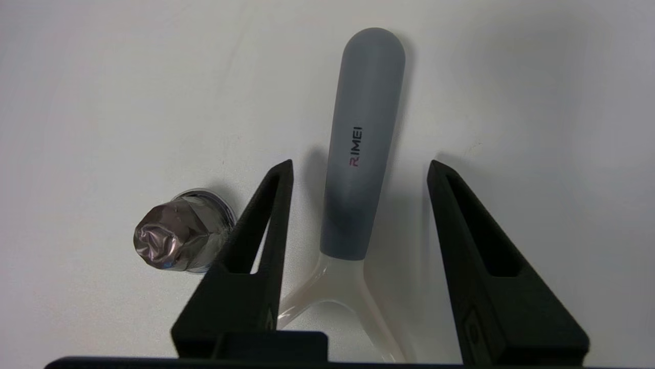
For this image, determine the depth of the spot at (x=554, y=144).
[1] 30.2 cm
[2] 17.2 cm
2
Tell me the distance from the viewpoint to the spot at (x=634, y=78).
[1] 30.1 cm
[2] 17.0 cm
2
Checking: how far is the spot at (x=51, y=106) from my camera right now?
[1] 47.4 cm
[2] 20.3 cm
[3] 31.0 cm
2
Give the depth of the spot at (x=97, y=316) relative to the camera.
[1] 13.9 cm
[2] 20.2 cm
2
